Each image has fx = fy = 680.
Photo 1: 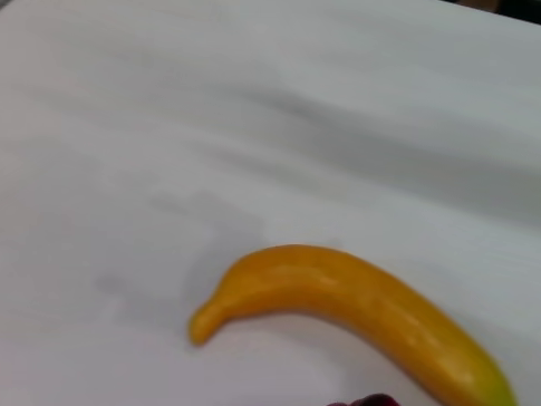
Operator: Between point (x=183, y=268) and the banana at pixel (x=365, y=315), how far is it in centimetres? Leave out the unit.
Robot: 12.1
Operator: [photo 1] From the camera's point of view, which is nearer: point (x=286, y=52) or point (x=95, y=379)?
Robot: point (x=95, y=379)
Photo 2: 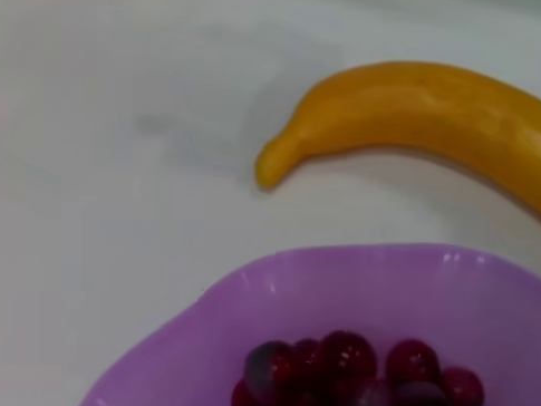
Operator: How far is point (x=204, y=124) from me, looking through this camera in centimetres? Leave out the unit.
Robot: 33.6
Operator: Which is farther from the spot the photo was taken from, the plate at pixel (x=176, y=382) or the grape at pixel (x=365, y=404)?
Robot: plate
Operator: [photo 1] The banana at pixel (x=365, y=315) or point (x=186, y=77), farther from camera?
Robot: point (x=186, y=77)
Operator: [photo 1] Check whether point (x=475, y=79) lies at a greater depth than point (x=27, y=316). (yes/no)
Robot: yes
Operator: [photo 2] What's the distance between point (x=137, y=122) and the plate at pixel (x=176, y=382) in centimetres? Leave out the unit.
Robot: 14.1
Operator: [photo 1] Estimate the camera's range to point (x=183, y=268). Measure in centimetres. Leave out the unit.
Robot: 43.1
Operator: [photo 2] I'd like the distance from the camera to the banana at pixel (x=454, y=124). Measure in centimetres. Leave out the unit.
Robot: 29.7
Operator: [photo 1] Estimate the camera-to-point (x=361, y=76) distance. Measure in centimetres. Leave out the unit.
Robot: 55.4
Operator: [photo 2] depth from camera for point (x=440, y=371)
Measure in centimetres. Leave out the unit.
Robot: 24.1
